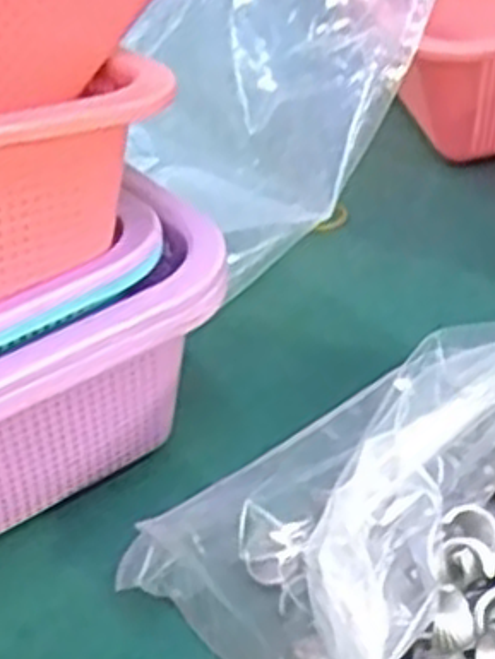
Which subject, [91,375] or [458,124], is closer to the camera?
[91,375]

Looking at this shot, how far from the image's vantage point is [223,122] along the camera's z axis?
61.8cm

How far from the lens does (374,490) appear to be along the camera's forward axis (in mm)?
314

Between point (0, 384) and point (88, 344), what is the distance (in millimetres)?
31

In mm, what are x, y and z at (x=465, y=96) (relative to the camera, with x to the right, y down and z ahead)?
(113, -120, 576)

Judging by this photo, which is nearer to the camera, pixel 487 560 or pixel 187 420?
pixel 487 560

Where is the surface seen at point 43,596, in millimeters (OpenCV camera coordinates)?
(-73, 95, 390)

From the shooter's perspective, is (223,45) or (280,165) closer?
(280,165)

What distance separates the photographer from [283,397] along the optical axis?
480mm

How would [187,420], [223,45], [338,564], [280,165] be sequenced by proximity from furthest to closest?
[223,45] > [280,165] > [187,420] > [338,564]

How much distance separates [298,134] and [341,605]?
1.042ft

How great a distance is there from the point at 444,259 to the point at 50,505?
9.54 inches

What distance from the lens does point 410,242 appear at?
559mm

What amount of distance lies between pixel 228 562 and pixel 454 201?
284 millimetres

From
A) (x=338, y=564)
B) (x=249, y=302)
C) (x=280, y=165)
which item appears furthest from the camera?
(x=280, y=165)

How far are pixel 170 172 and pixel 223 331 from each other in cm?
16.2

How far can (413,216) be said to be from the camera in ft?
1.894

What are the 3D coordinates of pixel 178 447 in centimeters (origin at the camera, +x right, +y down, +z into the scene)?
(-2.8, 4.8, 44.5)

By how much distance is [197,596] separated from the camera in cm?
37.2

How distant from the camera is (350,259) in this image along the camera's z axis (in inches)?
21.56

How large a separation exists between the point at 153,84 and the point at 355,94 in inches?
8.18

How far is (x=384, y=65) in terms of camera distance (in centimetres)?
53.8

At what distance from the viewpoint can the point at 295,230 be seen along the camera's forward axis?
51.8 centimetres
